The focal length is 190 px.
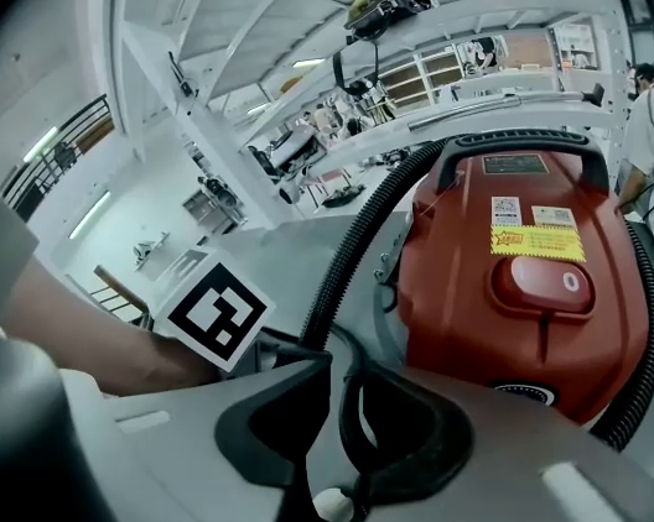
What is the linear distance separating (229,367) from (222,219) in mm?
4946

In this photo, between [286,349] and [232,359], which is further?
[286,349]

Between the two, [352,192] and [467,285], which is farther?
[352,192]

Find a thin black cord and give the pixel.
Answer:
(347, 403)

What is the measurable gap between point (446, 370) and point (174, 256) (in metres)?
4.853

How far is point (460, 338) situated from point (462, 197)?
112 mm

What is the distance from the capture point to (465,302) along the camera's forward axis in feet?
0.282

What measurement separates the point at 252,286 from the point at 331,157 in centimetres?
107.5

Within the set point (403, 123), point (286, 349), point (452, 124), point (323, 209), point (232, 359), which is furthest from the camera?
point (323, 209)

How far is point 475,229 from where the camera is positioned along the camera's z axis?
0.105m

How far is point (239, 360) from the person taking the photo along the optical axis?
0.129 m

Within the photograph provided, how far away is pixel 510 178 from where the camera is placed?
107 mm

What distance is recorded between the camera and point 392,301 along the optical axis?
19.3 cm

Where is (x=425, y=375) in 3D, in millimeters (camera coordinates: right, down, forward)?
(47, 56, 74)

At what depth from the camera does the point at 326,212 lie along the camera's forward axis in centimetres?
160.8

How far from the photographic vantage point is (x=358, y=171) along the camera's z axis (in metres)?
2.558

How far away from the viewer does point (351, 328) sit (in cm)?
60.0

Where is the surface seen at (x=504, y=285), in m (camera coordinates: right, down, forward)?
(0.089, 0.012, 0.070)
